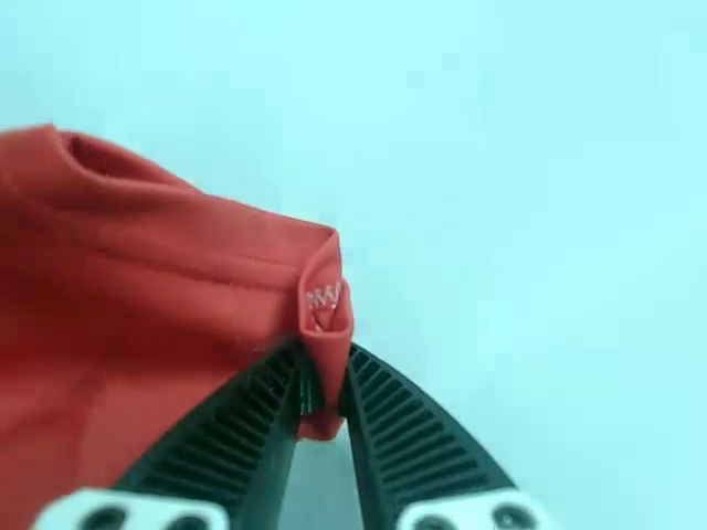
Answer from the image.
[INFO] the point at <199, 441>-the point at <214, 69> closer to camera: The point at <199, 441>
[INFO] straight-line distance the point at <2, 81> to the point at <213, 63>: 0.14 m
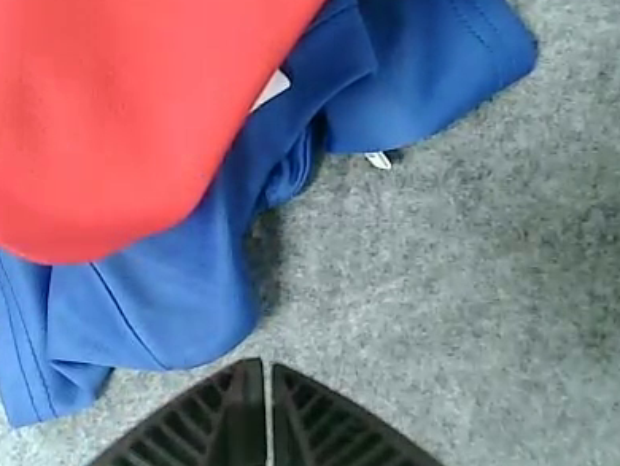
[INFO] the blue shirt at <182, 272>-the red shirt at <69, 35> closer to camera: The red shirt
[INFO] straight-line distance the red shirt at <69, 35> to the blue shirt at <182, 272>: 0.11 m
